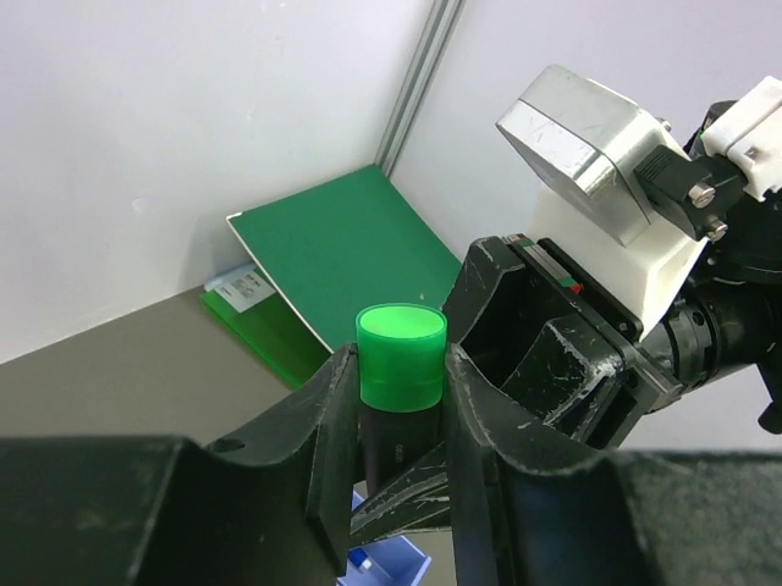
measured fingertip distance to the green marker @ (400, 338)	20 millimetres
